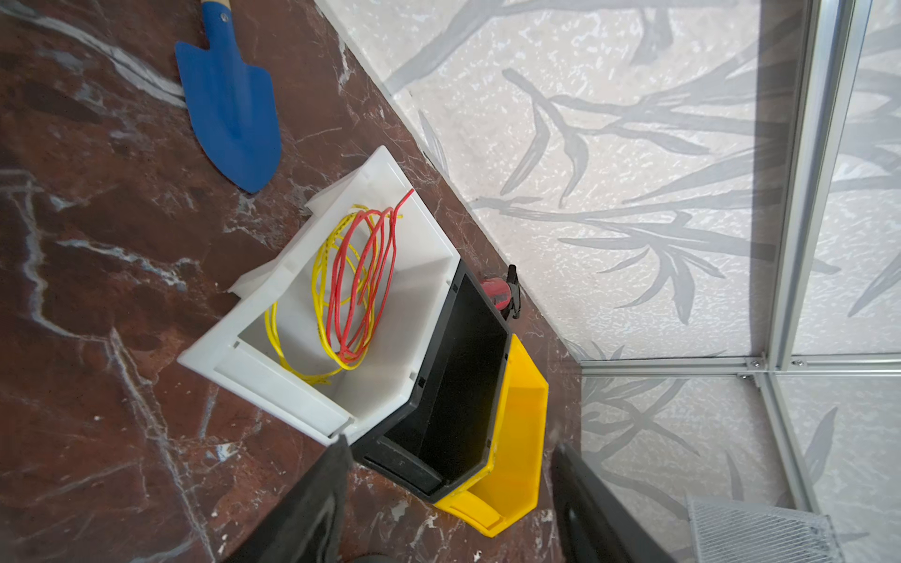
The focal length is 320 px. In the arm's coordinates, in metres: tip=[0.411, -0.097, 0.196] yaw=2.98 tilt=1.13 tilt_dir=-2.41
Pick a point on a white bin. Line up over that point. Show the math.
White bin: at (232, 356)
Spot straight below the gripper: (210, 426)
Gap right in the image ~ -0.010 m (measured in the arm's xy plane; from this camera angle, the point appears right of the landing spot)
Gap up in the image ~ 0.037 m
Image right, in the arm's axes = (cos(yaw), sin(yaw)) = (cos(2.98), sin(2.98)) = (-0.987, 0.161)
Image up, in the arm's axes = (-sin(yaw), cos(yaw)) = (-0.161, -0.987)
Move = gap right * image right + gap up * image up = -0.010 * (-0.987, 0.161) + 0.037 * (-0.161, -0.987) = (0.004, -0.038) m
Target = tip + move = (0.411, -0.097) + (0.004, -0.038) = (0.415, -0.135) m
Length of the move = sqrt(0.004**2 + (-0.038)**2) = 0.038 m
Lined up before the move (within 0.02 m)? 0.038 >= 0.02, so no
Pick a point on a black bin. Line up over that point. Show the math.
Black bin: at (427, 446)
Spot straight below the gripper: (210, 426)
Gap right in the image ~ 0.196 m
Gap up in the image ~ -0.033 m
Image right, in the arm's axes = (cos(yaw), sin(yaw)) = (cos(2.98), sin(2.98)) = (-0.987, 0.161)
Image up, in the arm's axes = (-sin(yaw), cos(yaw)) = (-0.161, -0.987)
Move = gap right * image right + gap up * image up = 0.196 * (-0.987, 0.161) + (-0.033) * (-0.161, -0.987) = (-0.188, 0.064) m
Target = tip + move = (0.411, -0.097) + (-0.188, 0.064) = (0.223, -0.033) m
Length of the move = sqrt((-0.188)**2 + 0.064**2) = 0.199 m
Lined up before the move (within 0.02 m)? 0.199 >= 0.02, so no
